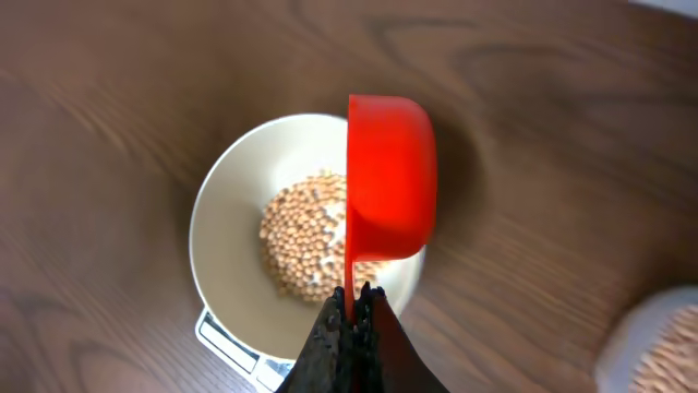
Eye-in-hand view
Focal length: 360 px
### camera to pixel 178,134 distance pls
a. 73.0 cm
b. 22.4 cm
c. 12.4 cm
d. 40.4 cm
d

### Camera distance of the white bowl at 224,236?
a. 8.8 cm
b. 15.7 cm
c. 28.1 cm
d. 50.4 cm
c

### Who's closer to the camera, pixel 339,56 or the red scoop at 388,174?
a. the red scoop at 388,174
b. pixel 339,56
a

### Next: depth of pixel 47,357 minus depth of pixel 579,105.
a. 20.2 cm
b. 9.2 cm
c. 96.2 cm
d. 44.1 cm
b

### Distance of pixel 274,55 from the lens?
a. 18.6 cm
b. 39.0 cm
b

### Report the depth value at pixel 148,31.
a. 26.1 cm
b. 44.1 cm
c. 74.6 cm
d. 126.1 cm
b

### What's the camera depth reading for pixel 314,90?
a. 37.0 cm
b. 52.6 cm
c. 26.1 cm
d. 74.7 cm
a

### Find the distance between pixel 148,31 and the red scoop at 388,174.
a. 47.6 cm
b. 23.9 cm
a

